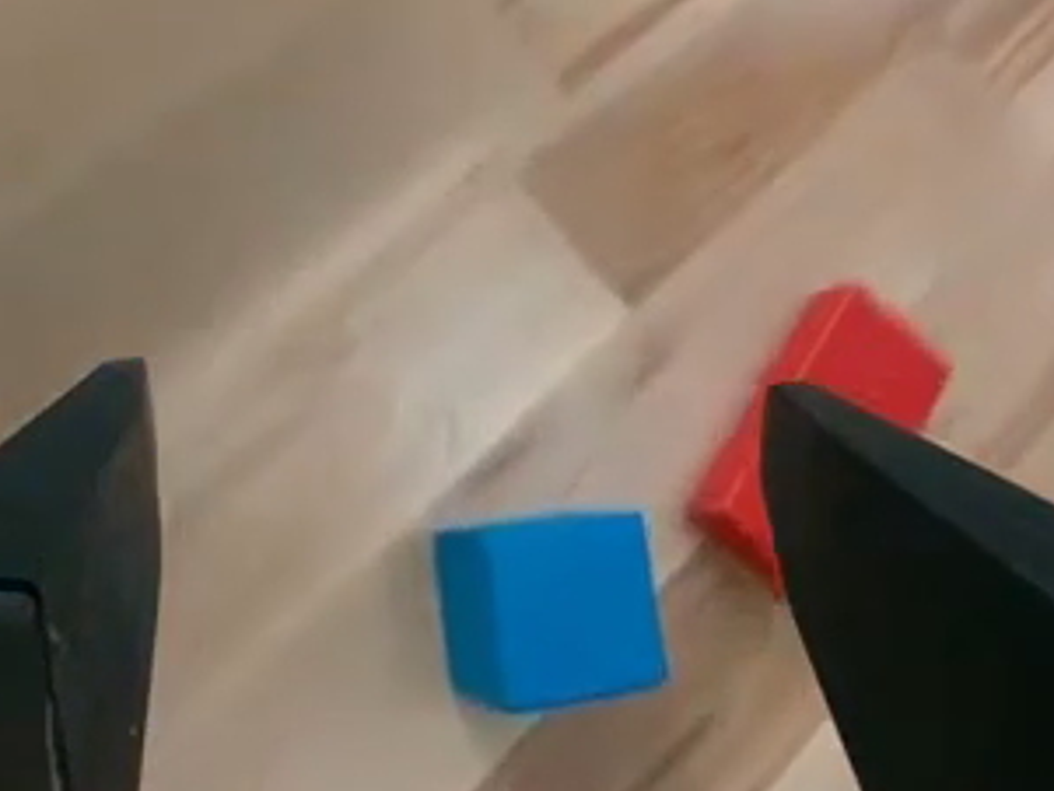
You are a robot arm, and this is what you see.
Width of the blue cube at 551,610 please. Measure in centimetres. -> 3.8 centimetres.
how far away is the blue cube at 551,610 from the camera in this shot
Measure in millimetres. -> 191 millimetres.
